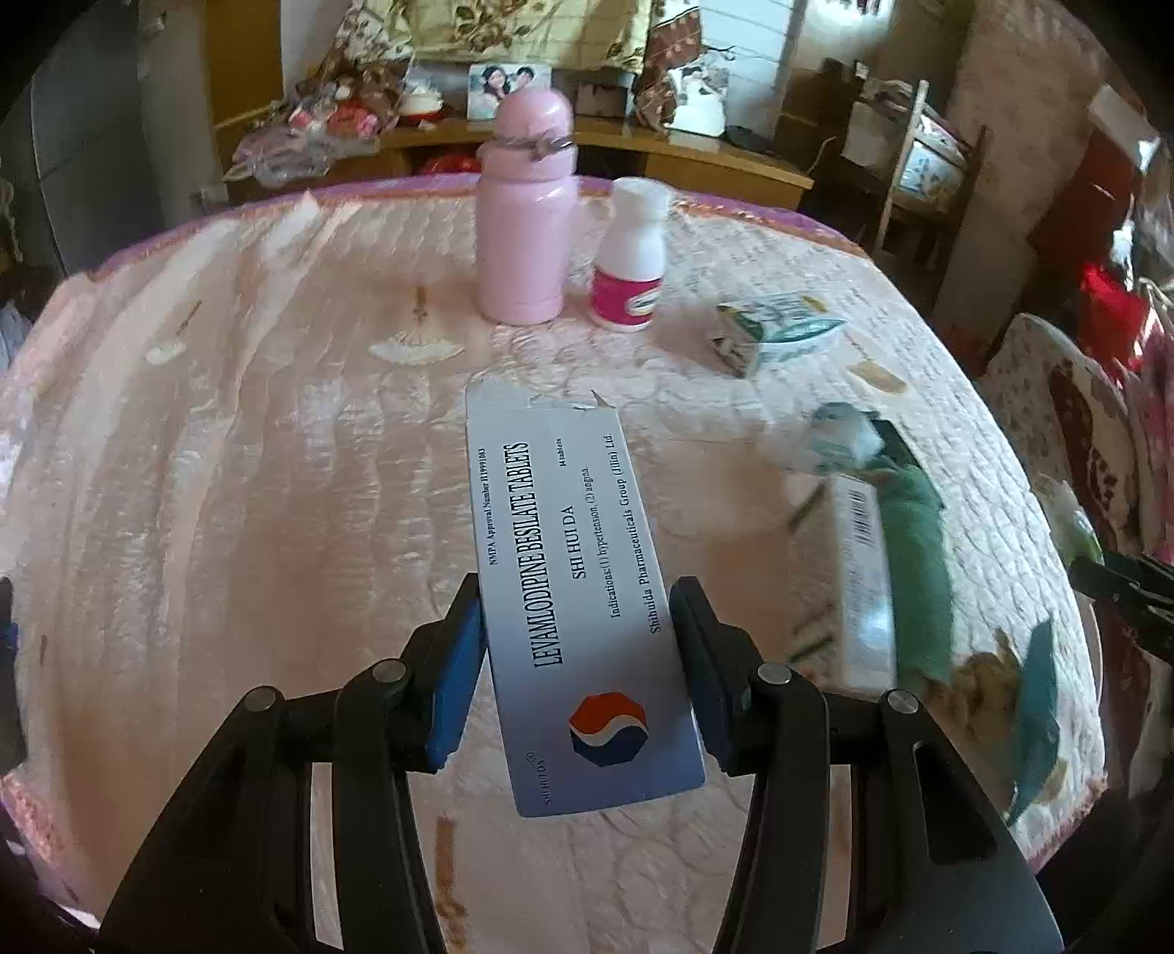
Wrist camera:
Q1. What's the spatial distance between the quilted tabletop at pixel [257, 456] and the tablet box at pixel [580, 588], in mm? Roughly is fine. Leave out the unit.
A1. 227

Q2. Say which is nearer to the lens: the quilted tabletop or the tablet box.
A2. tablet box

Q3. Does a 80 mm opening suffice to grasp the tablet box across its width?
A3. Yes.

